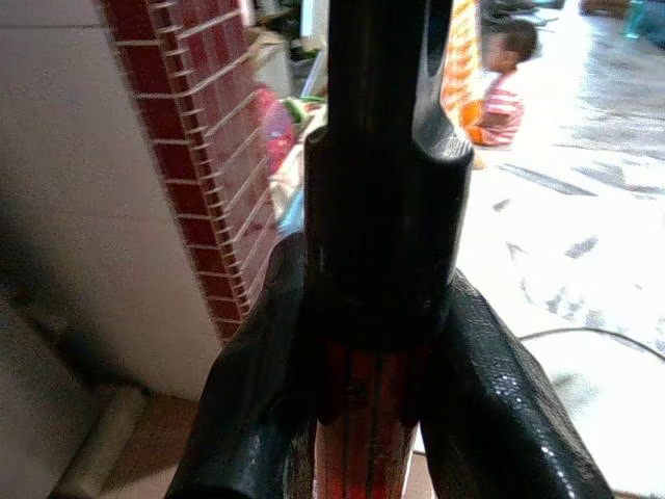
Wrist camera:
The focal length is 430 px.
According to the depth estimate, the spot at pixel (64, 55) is 43.6 centimetres from the camera.
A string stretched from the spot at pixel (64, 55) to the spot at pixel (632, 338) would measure 117.8 centimetres.
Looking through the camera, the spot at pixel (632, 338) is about 96.8 centimetres away.
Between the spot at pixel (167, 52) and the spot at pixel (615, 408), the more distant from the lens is the spot at pixel (615, 408).
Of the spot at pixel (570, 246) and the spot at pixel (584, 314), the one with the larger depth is the spot at pixel (570, 246).
